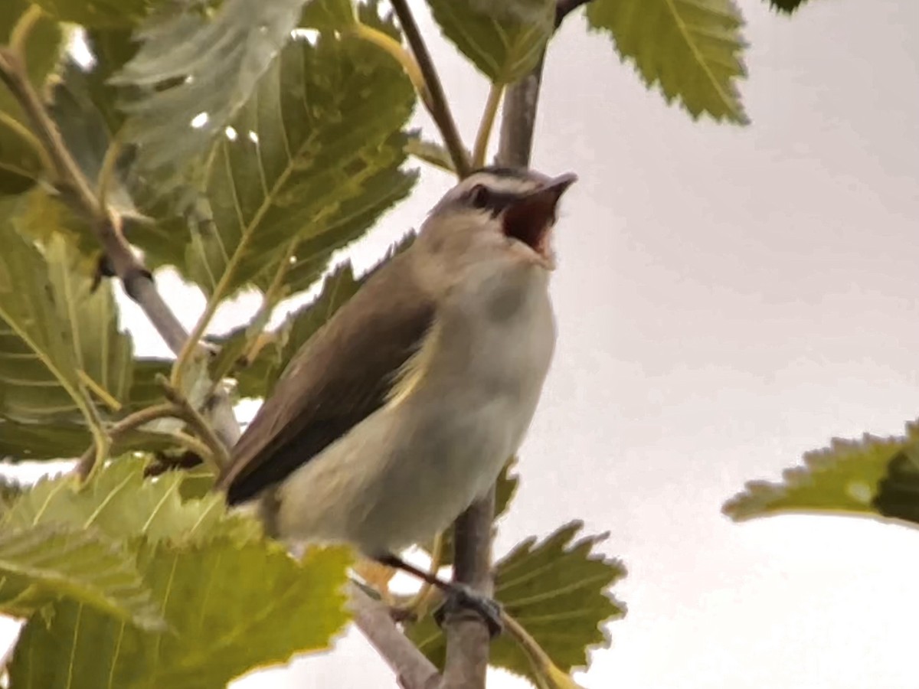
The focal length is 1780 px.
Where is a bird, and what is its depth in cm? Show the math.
Position in the image: (414, 382)
Endpoints: (300, 543), (569, 173)
Span in pixels = √((569 - 300)² + (543 - 173)²) = 457 px
Physical span ≈ 9.8 cm
Depth = focal length × physical span / span in pixels = 1780 × 9.8 / 457 = 38.2 cm
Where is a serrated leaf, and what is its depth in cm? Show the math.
Position in the image: (304, 165)
Endpoints: (220, 295), (380, 51)
Span in pixels = √((380 - 220)² + (295 - 51)²) = 292 px
Physical span ≈ 5.5 cm
Depth = focal length × physical span / span in pixels = 1780 × 5.5 / 292 = 33.5 cm
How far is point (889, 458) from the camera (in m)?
0.24
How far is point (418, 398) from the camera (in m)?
0.37
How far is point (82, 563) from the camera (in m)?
0.23
